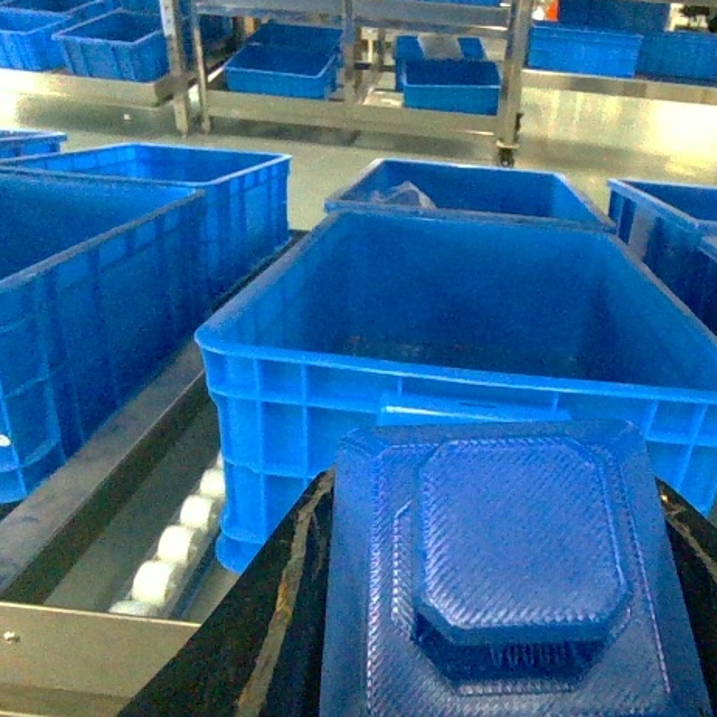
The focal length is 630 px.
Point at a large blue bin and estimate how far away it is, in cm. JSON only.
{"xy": [461, 190], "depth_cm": 113.1}
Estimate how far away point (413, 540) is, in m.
0.071
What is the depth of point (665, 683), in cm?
6.7
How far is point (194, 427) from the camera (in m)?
0.585
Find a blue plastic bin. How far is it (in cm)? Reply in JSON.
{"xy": [475, 604], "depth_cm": 6.6}
